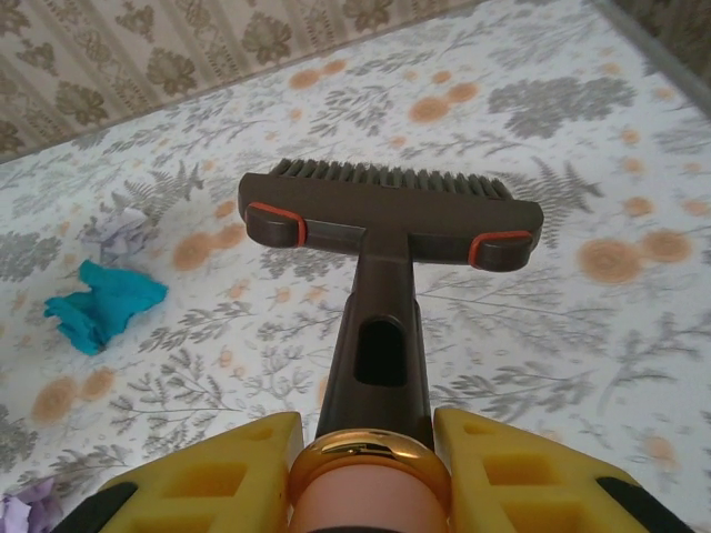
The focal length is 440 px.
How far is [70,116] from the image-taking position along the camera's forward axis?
2.029 feet

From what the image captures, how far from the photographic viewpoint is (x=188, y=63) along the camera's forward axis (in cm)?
58.6

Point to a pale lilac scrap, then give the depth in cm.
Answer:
[117, 233], 42.6 cm

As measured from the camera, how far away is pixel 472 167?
0.397 m

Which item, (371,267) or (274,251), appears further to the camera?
(274,251)

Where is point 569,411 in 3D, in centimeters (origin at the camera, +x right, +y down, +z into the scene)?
(13.2, 9.1, 27.0)

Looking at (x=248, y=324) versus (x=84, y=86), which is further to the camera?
(x=84, y=86)

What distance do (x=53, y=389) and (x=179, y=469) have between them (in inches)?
15.64

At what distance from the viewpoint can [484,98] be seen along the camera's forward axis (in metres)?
0.444

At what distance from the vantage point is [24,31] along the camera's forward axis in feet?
1.728

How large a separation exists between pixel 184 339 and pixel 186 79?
0.408m

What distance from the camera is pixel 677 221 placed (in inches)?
12.60

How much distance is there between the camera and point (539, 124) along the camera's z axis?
405 mm

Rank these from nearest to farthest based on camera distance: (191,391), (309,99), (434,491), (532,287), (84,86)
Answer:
(434,491) → (532,287) → (191,391) → (309,99) → (84,86)

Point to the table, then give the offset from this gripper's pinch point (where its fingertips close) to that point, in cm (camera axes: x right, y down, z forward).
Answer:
(578, 122), offset (20.1, -16.7, 30.2)

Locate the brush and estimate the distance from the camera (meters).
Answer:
[389, 211], 0.189 meters

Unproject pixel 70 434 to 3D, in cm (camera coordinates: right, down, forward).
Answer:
(-23.4, 13.7, 34.9)

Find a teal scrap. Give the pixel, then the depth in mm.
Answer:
[106, 305], 396 mm

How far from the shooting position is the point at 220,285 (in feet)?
1.293

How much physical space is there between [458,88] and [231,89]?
0.299 metres

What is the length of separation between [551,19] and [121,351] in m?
0.567
